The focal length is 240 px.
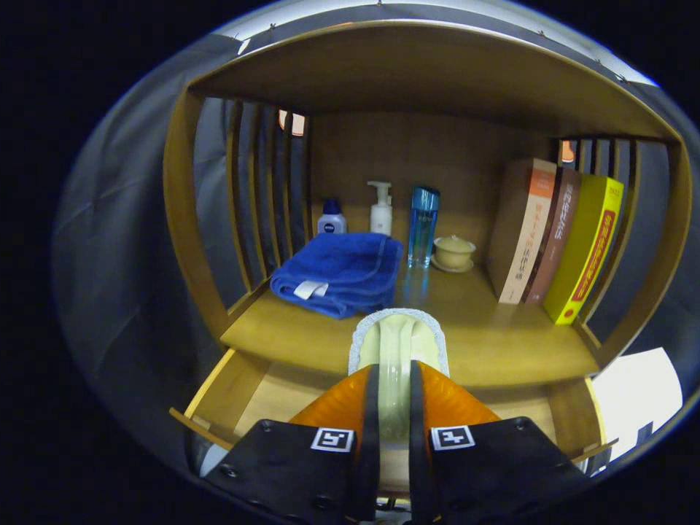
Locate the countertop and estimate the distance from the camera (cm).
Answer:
[488,335], 27.8 cm

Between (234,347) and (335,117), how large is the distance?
53.6cm

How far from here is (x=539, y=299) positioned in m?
0.324

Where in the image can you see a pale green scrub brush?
(397, 343)

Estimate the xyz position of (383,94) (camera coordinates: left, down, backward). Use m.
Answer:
(-0.039, -0.327, -0.303)

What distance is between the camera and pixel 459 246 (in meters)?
0.432

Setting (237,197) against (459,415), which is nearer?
(459,415)

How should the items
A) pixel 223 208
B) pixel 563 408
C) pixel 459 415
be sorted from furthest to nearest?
pixel 223 208 → pixel 563 408 → pixel 459 415

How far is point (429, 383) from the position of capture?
98 mm

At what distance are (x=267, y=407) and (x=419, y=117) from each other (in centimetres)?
67.7

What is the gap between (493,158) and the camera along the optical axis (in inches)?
15.44

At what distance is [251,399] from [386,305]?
29.3cm

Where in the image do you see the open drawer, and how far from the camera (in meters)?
[240, 394], 0.287 meters

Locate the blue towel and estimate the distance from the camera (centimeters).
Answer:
[342, 271], 35.1 centimeters

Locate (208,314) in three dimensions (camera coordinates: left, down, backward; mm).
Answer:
(199, 77, -280)

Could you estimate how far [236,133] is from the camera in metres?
0.265

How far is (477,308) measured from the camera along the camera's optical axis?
34.1 centimetres

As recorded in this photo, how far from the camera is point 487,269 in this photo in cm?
46.4

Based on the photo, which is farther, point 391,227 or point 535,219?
point 391,227

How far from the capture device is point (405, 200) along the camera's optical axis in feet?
1.615

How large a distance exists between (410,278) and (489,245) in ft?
0.719
